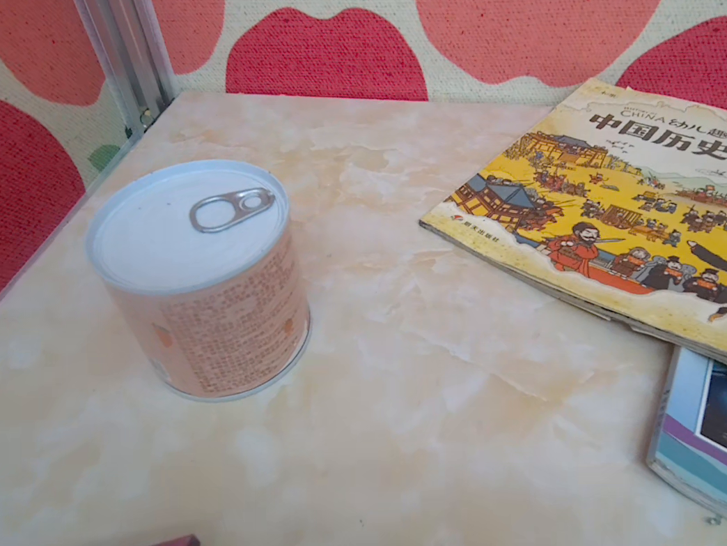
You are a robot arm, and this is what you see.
is there a can here

yes

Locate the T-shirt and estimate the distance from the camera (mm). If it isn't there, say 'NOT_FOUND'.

NOT_FOUND

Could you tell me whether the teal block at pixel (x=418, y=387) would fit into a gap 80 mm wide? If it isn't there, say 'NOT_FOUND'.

NOT_FOUND

